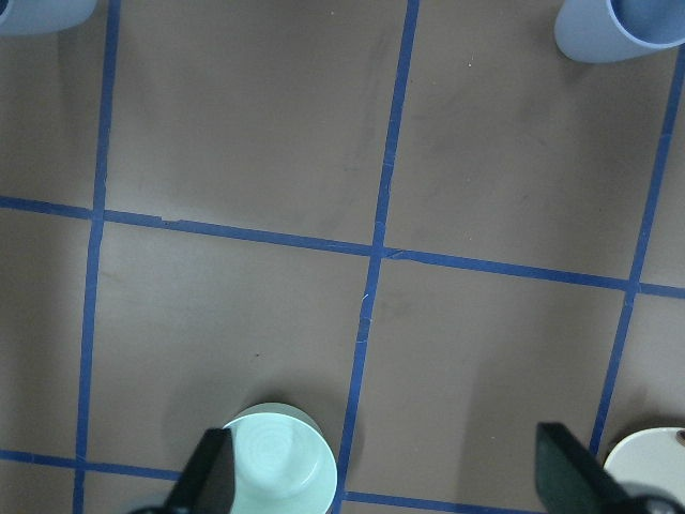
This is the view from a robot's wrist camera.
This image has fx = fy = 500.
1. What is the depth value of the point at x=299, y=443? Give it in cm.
46.3
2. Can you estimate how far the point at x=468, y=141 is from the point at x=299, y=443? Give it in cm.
31.1
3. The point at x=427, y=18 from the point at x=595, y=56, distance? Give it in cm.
13.3
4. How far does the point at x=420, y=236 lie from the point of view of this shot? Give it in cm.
43.6
